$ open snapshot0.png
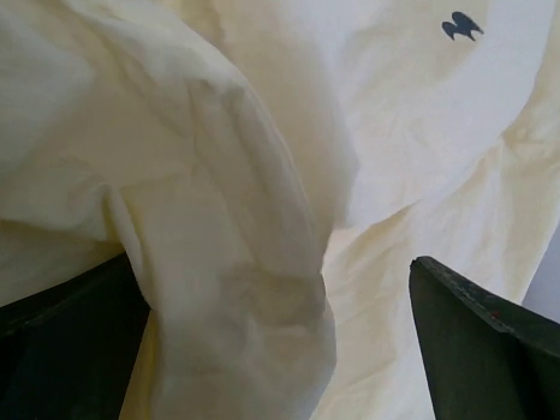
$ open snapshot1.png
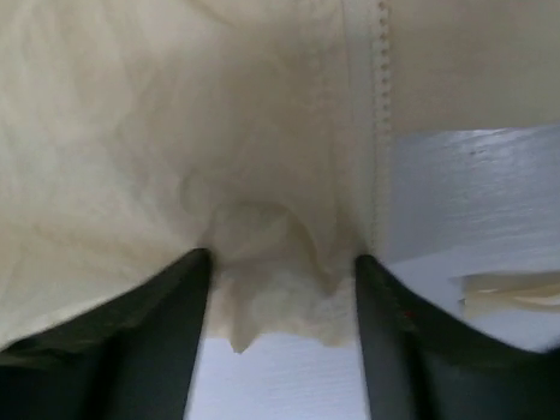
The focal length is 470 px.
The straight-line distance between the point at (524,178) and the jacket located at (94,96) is 11.9 cm.
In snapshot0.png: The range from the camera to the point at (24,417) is 8.3 cm.
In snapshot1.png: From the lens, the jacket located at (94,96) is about 12.4 cm away.
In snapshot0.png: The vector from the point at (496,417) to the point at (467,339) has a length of 1.8 cm.
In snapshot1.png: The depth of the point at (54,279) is 15.3 cm.
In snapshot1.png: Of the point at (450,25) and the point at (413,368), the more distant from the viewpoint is the point at (450,25).
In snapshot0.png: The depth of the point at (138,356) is 13.5 cm.
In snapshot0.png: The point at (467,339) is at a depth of 9.8 cm.
